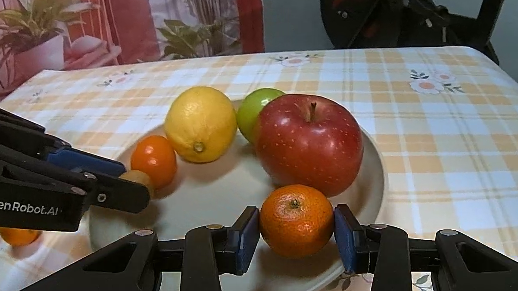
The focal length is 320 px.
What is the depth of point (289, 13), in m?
1.487
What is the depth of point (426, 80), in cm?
33.9
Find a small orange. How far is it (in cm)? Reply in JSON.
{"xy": [153, 155], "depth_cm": 21.3}
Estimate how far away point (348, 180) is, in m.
0.179
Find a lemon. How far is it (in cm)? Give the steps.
Pixel: (201, 123)
Endpoints: (170, 144), (233, 105)
Size in the image = √((233 − 170)² + (144 − 105)²) = 74 px
Physical size ≈ 5.4 cm
Distance = focal length × physical size / size in the image = 320 × 5.4 / 74 = 23.4 cm
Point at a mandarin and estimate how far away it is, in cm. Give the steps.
Pixel: (296, 219)
Endpoints: (296, 184), (296, 258)
Size in the image = 258 − 184 = 74 px
Physical size ≈ 3.2 cm
Distance = focal length × physical size / size in the image = 320 × 3.2 / 74 = 13.8 cm
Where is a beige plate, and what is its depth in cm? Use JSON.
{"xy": [372, 176], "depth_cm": 19.1}
